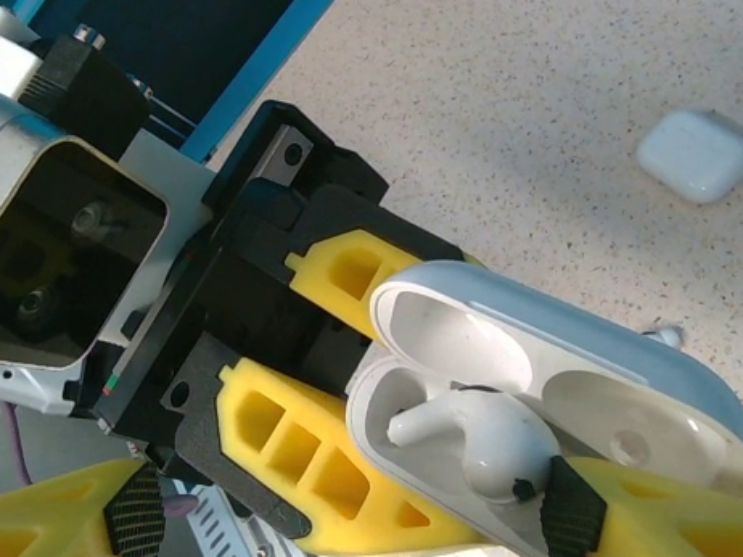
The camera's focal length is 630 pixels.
To touch the charging case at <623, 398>, the robot must shift its gripper 0.040 meters right, 0.013 meters up and 0.005 meters forward.
Relative to the gripper's fingertips, the white earbud at <512, 446> is positioned 0.024 meters right, 0.004 meters up and 0.004 meters forward.
